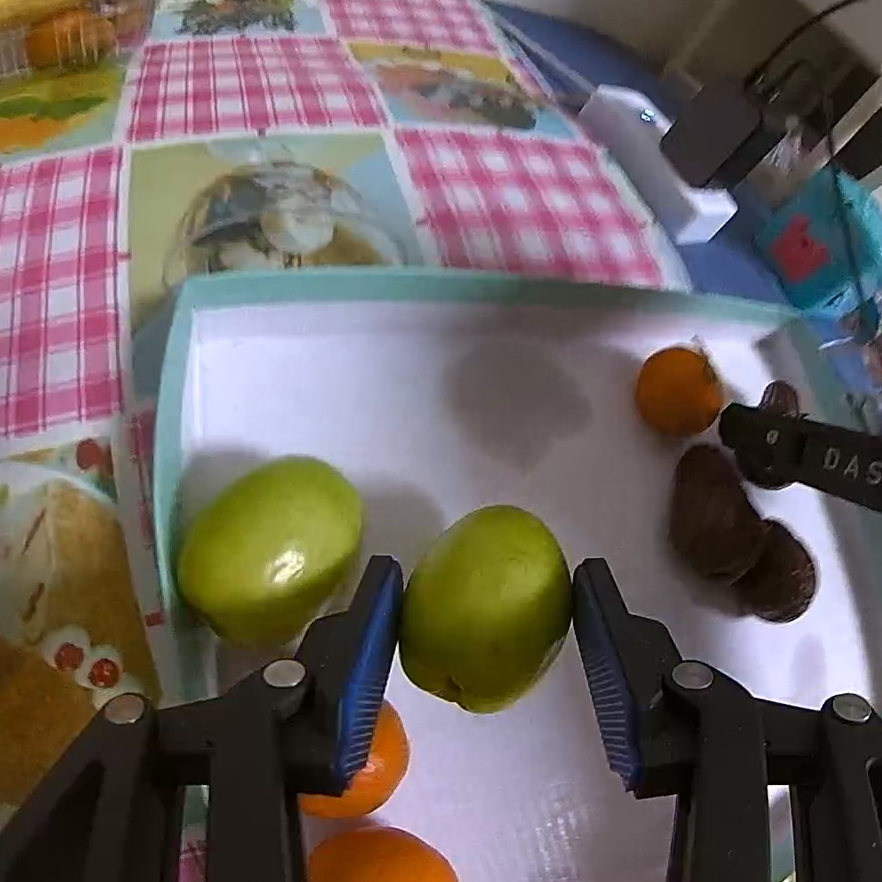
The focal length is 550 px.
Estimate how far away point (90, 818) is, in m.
0.042
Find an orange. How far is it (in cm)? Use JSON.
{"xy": [384, 770], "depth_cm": 10.0}
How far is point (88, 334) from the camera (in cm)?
14.1
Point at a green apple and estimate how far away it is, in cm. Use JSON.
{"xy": [489, 593], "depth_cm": 10.0}
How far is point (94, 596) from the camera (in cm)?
11.4
